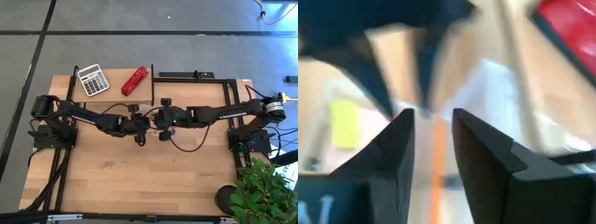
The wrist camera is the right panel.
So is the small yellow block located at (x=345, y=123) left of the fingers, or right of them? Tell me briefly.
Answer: Confirmed: left.
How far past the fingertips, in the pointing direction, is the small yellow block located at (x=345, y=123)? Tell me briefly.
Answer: About 5.3 inches.
